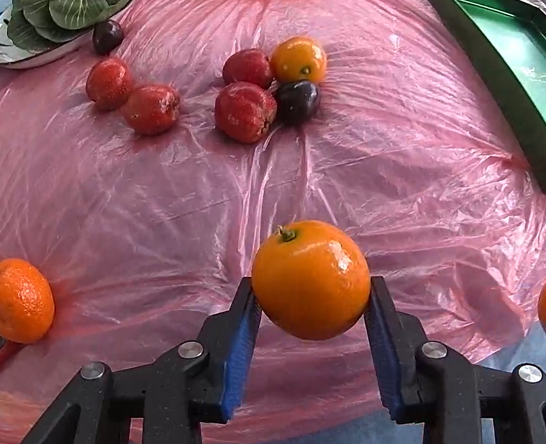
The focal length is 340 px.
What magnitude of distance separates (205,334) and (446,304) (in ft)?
0.400

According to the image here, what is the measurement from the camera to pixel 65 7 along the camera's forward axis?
18.8cm

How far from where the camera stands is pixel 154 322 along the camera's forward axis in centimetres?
14.6

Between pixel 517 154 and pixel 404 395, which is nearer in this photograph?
pixel 404 395

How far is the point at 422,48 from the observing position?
0.785 feet

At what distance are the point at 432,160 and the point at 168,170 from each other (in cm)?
15.5

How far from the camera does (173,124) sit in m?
0.186

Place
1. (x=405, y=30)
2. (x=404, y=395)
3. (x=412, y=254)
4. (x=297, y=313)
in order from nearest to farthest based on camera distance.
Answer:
(x=404, y=395) < (x=297, y=313) < (x=412, y=254) < (x=405, y=30)

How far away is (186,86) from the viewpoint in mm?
201

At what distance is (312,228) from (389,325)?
0.040 metres

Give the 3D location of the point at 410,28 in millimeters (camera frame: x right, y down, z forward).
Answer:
(125, -180, 254)

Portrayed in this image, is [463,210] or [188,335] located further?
[463,210]

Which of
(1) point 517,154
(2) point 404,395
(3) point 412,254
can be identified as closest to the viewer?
(2) point 404,395

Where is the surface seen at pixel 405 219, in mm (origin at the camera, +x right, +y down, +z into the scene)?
(71, -1, 169)

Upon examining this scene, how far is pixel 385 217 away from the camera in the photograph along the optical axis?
0.169m

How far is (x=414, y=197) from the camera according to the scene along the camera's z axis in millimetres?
174

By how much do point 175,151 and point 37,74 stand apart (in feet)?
0.552

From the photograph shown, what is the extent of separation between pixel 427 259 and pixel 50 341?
20.5 centimetres

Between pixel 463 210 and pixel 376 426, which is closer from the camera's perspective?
pixel 376 426

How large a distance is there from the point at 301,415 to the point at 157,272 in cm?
9.4

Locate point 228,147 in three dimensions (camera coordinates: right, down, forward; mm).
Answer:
(-25, -41, 184)

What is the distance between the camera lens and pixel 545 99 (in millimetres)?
242

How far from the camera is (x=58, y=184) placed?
16.9cm
